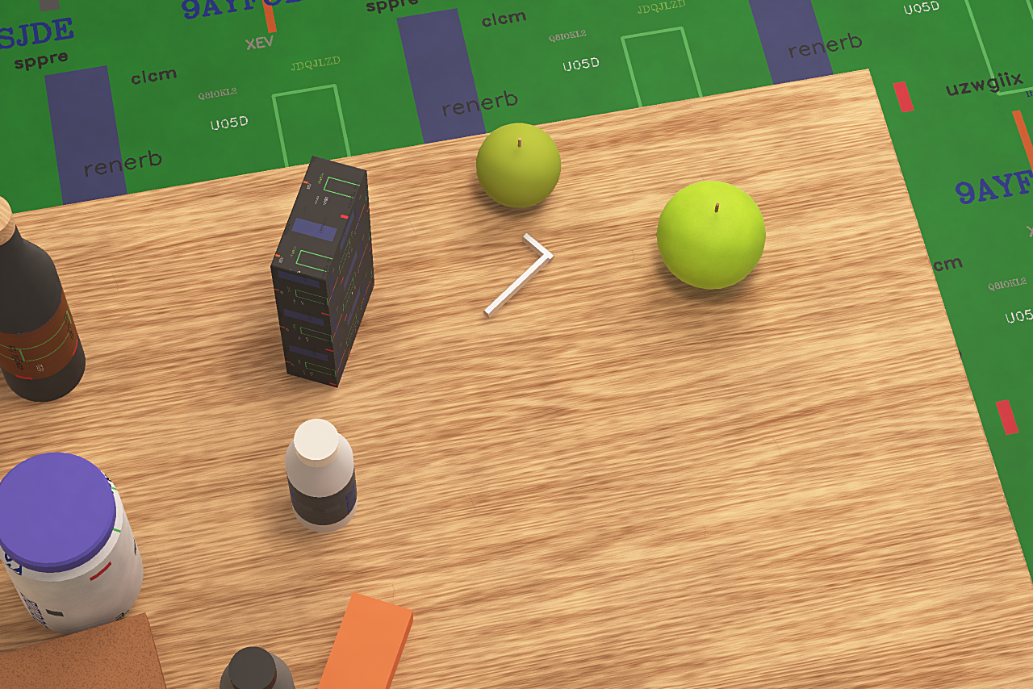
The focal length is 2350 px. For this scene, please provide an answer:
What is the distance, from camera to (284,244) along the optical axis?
5.141ft

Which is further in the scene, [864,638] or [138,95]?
[138,95]

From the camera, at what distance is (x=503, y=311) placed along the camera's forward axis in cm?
174.3

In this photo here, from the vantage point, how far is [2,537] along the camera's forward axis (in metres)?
1.51

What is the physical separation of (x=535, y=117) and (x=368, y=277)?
867 mm

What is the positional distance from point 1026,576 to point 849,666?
14.6 centimetres

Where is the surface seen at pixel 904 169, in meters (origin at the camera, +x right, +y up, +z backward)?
(0.418, 0.189, -2.532)

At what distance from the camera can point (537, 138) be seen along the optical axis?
1742 mm

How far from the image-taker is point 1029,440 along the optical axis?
2.40 metres

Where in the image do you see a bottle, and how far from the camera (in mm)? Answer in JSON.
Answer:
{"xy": [321, 477], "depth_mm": 1585}

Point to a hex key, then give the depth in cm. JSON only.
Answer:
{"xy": [523, 277], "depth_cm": 174.8}

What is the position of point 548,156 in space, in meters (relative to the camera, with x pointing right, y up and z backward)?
(0.024, 0.140, -1.741)

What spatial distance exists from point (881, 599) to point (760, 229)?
28.2cm

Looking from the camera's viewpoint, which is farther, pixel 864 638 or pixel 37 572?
pixel 864 638

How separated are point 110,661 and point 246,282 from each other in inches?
12.29

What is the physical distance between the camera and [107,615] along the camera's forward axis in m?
1.61

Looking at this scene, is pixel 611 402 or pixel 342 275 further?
pixel 611 402

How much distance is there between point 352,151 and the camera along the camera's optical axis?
99.42 inches

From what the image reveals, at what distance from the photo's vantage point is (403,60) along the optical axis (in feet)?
8.45
